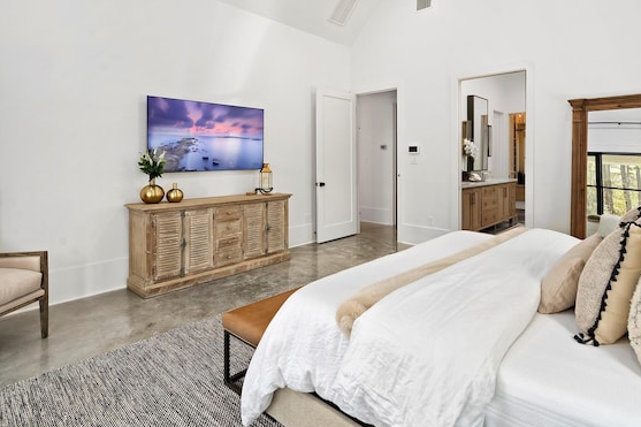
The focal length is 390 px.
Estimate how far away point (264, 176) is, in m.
5.037
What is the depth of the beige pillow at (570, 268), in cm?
152.8
